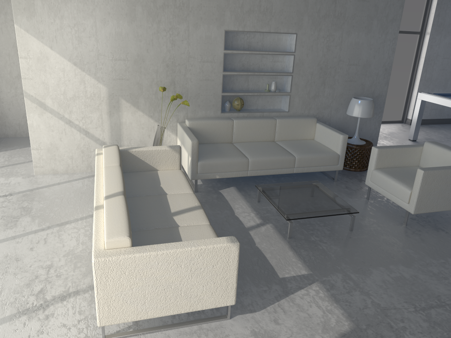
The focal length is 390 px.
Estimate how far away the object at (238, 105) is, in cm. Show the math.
Endpoints: (238, 97), (238, 111)
True span ≈ 18.4 cm
Apparent span = 111 − 97 = 14 px
Distance = focal length × true span ÷ apparent span = 390 × 18.4 ÷ 14 = 512.6 cm
